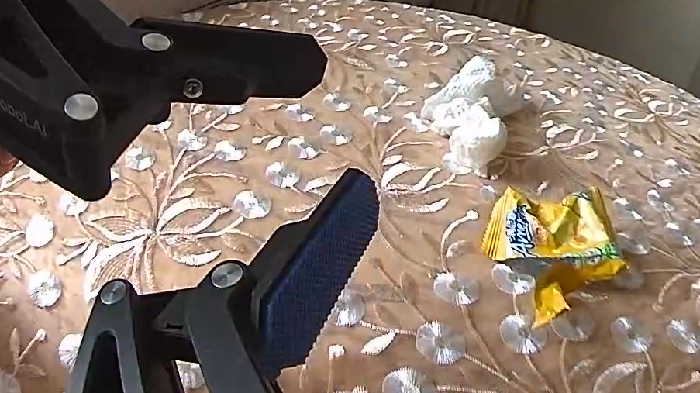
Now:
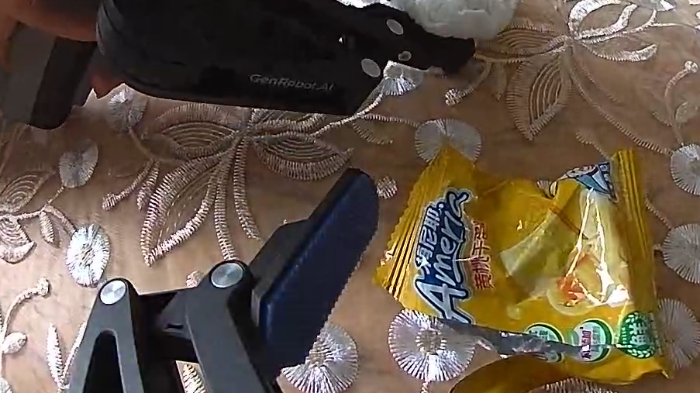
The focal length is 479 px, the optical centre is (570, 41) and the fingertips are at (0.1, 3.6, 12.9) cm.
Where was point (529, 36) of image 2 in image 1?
[526, 146]
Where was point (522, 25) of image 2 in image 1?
[517, 140]
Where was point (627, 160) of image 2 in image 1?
[595, 191]
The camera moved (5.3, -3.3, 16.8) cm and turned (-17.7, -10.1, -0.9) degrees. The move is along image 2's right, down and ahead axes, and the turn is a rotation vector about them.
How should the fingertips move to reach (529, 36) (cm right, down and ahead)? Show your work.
In image 1: (526, 146)
Lens distortion: small
With the camera's turn undone = (526, 146) rotated by (17.7, 10.1, 0.9) degrees = (611, -4)
Disparity in x = 611 - 529 = 82 px
Pixels from centre = 611 - 570 = 41 px
Depth = (focal length * move right - pixels from centre * move ahead) / disparity = (479 * 5.3 - 41 * 16.8) / 82 = (2538.7 - 688.8) / 82 = 1849.9 / 82 = 22.6 cm
Right of the camera = (x - centre x) * depth / focal length = (529 - 570) * 22.6 / 479 = -1.9 cm
Down from the camera = (y - centre y) * depth / focal length = (36 - 41) * 22.6 / 479 = -0.2 cm
Offset = (right, down, depth) - fingertips = (-1.9, -0.2, 22.6) - (0.1, 3.6, 12.9) = (-2.0, -3.8, 9.7) cm
Would the fingertips close on that exact spot? no
